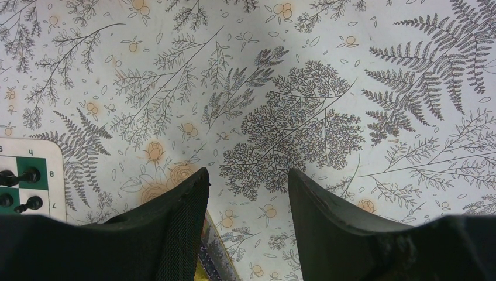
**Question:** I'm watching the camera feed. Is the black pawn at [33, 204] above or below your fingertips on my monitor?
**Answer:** In the image, the black pawn at [33, 204] is below the fingertips.

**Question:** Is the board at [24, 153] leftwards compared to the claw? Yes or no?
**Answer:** yes

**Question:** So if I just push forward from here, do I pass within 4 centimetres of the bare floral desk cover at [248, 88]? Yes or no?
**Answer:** yes

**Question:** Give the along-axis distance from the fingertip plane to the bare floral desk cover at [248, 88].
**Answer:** 11.7 centimetres or so.

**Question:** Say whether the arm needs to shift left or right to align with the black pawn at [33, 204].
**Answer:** Left!

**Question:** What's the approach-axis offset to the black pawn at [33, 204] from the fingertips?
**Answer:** I'd say 4.6 centimetres.

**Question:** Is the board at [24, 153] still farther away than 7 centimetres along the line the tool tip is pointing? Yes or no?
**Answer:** yes

